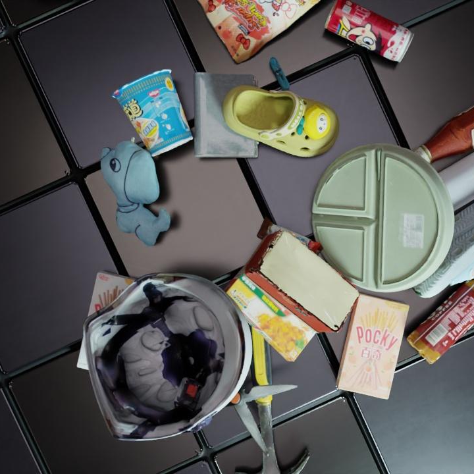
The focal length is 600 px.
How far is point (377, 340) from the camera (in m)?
0.962
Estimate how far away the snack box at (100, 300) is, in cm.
96.6
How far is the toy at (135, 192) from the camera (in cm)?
94.0
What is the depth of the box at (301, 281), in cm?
91.6
